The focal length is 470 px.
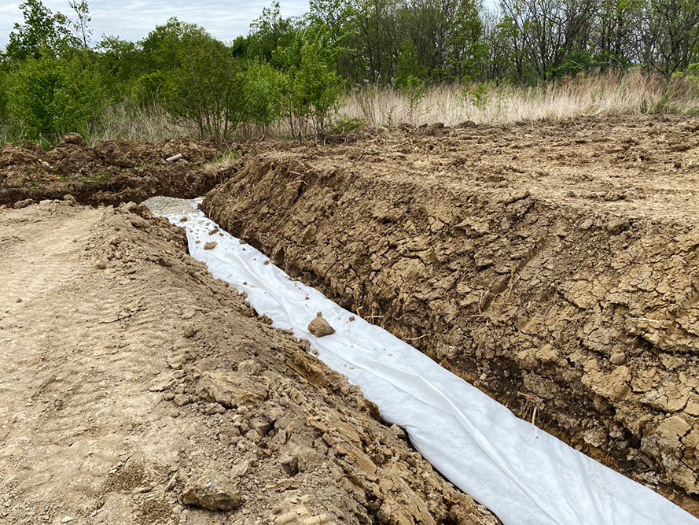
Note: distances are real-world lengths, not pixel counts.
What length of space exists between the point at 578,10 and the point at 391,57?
21.0 ft

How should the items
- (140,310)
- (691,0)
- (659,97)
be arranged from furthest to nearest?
1. (691,0)
2. (659,97)
3. (140,310)

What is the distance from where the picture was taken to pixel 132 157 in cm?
858

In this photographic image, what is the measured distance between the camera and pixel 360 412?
9.92 ft

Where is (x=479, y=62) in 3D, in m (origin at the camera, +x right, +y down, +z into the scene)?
(4.73, -7.28, 17.08)

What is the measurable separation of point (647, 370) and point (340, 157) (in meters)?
5.02

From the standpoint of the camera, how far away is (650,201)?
377cm

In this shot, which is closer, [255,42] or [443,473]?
[443,473]

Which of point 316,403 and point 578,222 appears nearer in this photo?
point 316,403

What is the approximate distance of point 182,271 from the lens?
4587 mm

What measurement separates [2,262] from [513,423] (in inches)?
194

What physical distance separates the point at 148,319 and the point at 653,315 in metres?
3.36

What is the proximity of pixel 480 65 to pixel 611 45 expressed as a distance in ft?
13.9

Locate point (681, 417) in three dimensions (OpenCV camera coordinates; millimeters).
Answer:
(1789, 835, 2533)

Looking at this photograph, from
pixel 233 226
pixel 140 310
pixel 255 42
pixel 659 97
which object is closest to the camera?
pixel 140 310

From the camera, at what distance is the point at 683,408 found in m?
2.55

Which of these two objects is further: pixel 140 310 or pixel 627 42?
pixel 627 42

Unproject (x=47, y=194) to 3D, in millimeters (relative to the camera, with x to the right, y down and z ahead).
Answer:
(-4857, -1101, 7510)

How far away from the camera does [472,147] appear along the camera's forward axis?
6687 millimetres

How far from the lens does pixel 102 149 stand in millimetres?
8527

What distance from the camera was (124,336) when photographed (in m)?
3.17

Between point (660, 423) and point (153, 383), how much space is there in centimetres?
283

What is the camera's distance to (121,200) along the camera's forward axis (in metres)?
7.94
